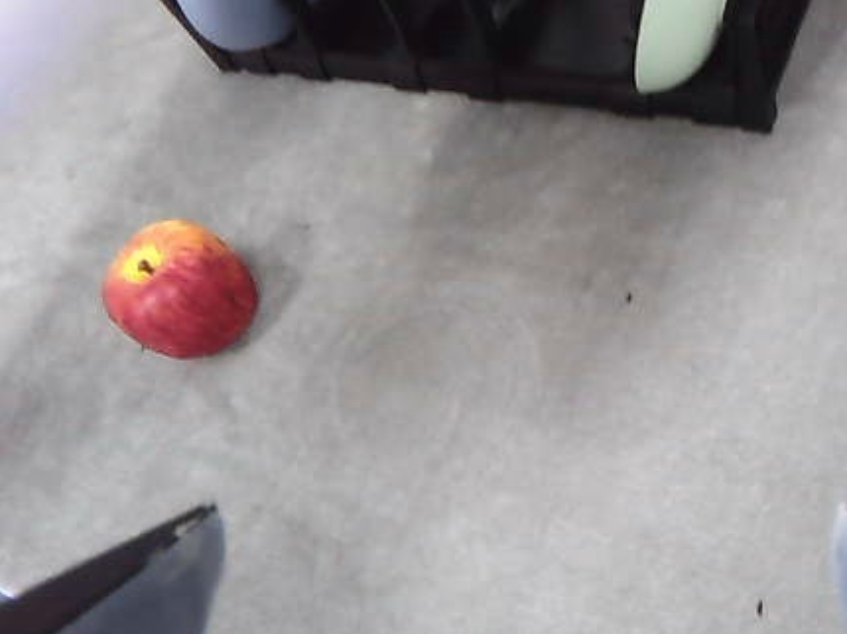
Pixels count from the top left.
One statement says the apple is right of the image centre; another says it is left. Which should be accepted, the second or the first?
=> The second
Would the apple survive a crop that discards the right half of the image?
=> Yes
